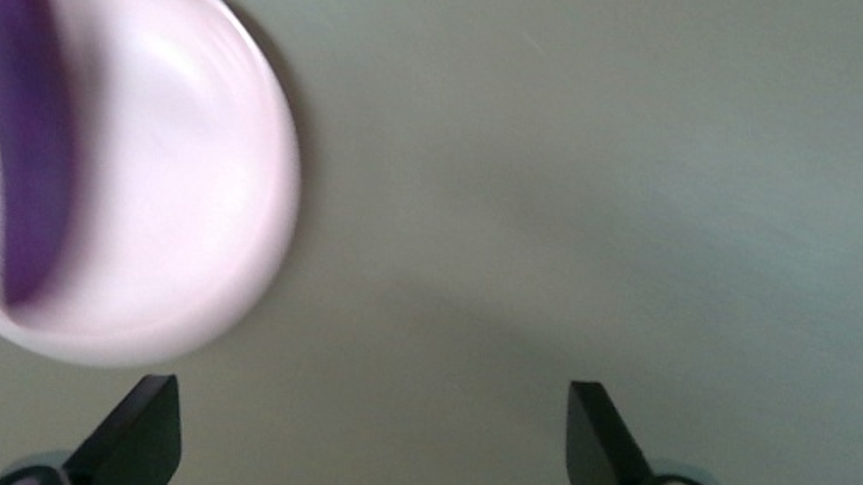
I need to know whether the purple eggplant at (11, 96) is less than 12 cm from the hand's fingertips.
nope
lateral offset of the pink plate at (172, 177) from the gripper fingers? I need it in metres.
left 0.110 m
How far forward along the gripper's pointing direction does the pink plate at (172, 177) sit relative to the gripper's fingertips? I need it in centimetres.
16.6 cm
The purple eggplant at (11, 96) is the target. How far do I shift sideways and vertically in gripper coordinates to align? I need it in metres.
left 0.162 m, then up 0.083 m
